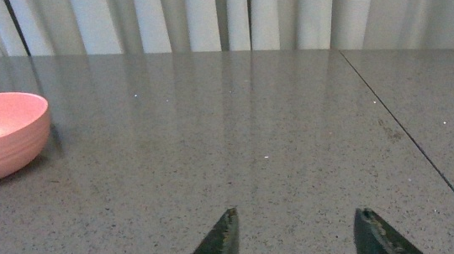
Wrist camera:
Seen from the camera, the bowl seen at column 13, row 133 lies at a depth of 0.30 metres.
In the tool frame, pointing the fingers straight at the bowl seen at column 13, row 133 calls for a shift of 0.23 metres left and 0.07 metres down.
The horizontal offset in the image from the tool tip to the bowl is 0.23 metres left.
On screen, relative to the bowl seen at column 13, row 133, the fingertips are lower.
